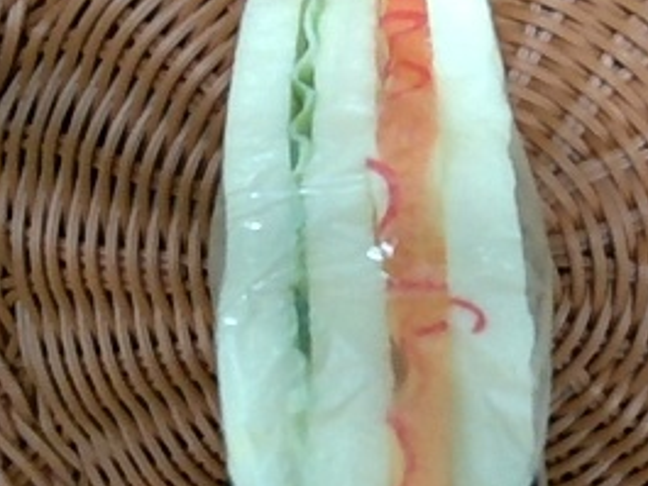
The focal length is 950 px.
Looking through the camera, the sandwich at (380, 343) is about 5.5 inches away.
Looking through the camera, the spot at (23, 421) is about 9.7 inches away.
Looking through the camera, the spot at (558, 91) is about 8.1 inches away.
